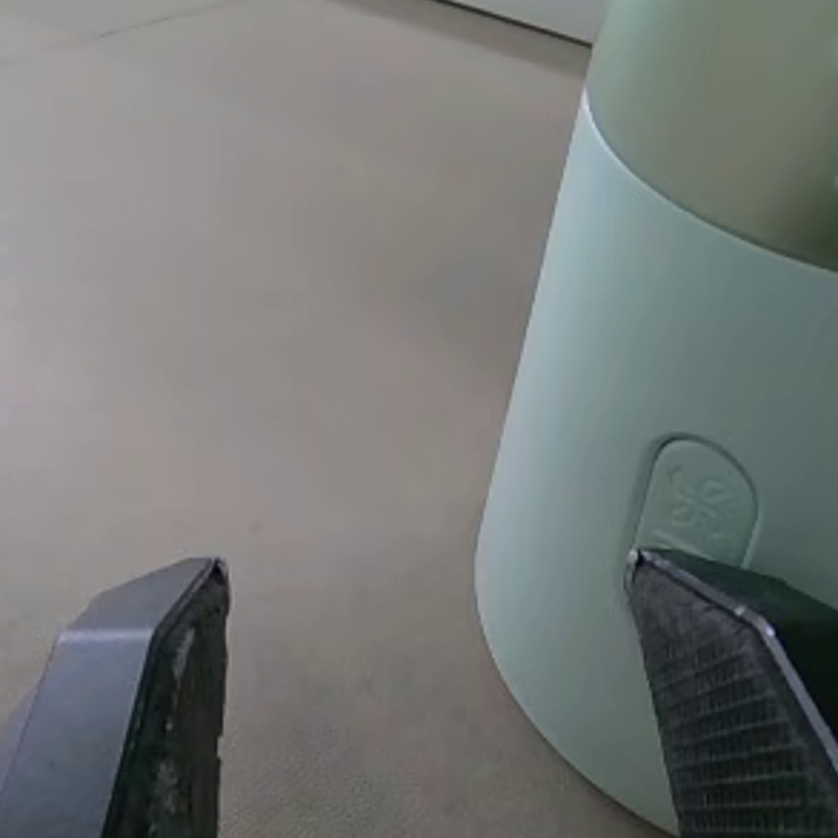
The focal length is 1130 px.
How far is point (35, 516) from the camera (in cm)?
14.9
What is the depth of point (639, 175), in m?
0.100
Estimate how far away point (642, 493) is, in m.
0.106
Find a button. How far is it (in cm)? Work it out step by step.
Location: (707, 507)
Edges: (648, 489), (756, 514)
Size in the image = √((756 − 648)² + (514 − 489)²) = 111 px
Physical size ≈ 1.0 cm
Depth = focal length × physical size / size in the image = 1130 × 1.0 / 111 = 10.2 cm
